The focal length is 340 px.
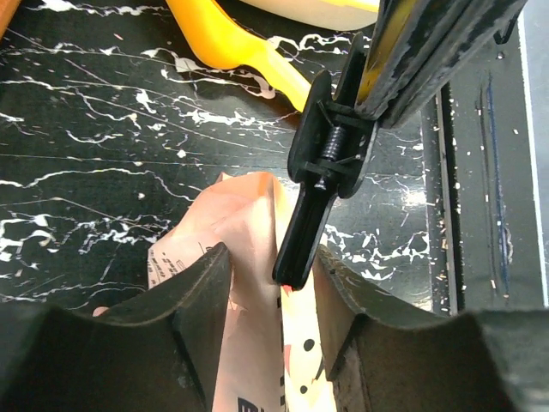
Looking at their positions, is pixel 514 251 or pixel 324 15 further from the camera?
pixel 514 251

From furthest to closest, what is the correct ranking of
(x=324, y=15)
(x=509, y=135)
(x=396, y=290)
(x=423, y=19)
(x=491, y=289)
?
(x=509, y=135) → (x=491, y=289) → (x=396, y=290) → (x=324, y=15) → (x=423, y=19)

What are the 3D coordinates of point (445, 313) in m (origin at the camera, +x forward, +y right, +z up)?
(0.372, 0.190, -0.117)

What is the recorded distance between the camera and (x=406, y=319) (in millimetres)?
70

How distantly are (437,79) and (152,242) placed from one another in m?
0.25

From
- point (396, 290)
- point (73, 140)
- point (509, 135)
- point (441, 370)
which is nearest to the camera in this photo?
point (441, 370)

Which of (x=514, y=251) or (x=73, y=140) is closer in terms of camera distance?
(x=73, y=140)

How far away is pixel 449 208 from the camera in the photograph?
14.99 inches

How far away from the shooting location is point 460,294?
1.219ft

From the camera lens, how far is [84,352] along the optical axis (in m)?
0.04

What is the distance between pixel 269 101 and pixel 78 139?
0.17m

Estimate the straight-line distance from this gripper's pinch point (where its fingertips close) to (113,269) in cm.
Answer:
17.3

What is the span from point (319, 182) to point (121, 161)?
0.22 metres

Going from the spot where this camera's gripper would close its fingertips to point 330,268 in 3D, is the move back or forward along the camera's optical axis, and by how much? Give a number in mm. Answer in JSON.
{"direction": "back", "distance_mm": 38}

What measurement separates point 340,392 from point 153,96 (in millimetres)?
273

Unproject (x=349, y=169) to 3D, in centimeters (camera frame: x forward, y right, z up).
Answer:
(10.6, 2.3, 1.3)

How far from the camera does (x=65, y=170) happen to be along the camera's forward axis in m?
0.26

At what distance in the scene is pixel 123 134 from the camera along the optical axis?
0.902 ft

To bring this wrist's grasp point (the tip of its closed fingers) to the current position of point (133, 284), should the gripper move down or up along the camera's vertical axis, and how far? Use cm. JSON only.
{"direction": "down", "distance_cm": 4.1}

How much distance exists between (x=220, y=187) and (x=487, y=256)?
13.99 inches

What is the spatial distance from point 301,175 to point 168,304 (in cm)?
5.7

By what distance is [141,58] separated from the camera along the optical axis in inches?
11.19

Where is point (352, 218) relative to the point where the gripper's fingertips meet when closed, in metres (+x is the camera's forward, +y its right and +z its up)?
(0.185, 0.079, 0.010)

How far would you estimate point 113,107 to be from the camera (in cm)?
27.4

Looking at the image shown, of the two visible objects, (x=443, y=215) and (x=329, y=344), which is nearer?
(x=329, y=344)

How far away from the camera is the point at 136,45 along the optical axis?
0.28m

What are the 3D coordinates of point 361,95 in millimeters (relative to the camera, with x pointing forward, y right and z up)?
(93, 24, 32)
